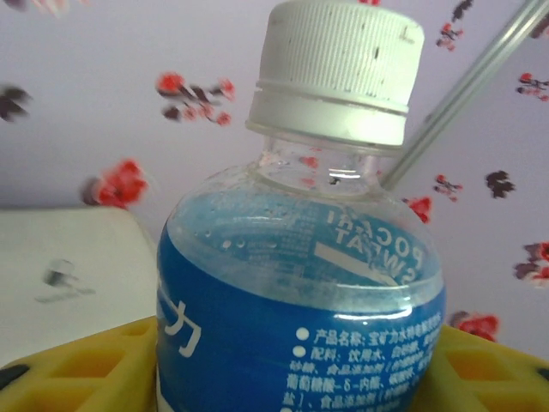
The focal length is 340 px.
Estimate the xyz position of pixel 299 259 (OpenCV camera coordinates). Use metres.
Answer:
(0.004, 0.009, 0.057)

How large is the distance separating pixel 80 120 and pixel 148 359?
41.8cm

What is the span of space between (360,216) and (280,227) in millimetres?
16

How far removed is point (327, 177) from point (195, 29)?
15.73 inches

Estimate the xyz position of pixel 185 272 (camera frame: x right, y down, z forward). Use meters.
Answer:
(-0.015, 0.012, 0.059)

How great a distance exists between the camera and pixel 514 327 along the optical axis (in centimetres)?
63.7

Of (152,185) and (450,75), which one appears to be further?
(450,75)

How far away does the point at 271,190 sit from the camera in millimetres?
68

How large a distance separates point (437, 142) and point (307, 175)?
79.8cm

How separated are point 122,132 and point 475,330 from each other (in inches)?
29.30

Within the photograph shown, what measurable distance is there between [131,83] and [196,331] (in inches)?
16.40

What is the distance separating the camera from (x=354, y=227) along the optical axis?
0.206 feet

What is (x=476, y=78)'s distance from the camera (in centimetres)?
69.4

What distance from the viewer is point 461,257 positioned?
2.342 feet

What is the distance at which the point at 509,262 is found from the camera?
0.650 metres

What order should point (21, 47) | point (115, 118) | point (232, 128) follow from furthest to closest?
point (232, 128) → point (115, 118) → point (21, 47)

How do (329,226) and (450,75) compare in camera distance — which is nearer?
(329,226)

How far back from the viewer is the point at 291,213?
6.4 cm

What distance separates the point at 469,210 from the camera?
0.708 m

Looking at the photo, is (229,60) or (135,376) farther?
(229,60)

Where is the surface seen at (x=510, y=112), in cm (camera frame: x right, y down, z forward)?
(46.9, -18.4, 66.2)

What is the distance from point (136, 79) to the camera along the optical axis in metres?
0.402

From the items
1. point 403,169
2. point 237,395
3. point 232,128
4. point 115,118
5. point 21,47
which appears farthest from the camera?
point 403,169
